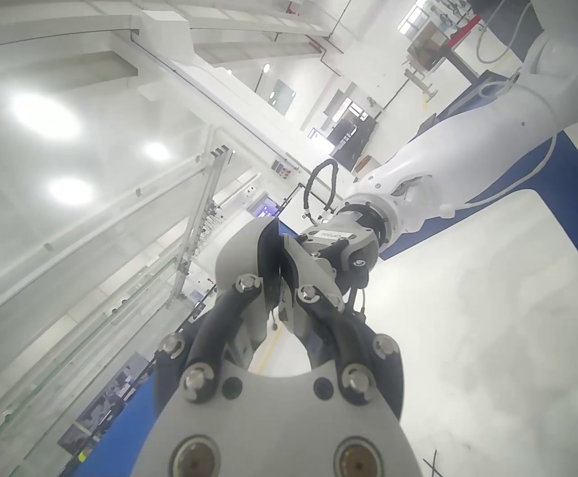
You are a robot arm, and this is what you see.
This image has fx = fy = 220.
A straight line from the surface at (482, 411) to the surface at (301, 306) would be 41 cm long.
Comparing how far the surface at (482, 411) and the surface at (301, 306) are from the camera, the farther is the surface at (482, 411).
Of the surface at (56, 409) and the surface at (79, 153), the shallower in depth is the surface at (79, 153).
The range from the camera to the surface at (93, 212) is 387 cm.
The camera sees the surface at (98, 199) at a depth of 393 cm.
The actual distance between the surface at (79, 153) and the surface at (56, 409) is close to 533 cm.
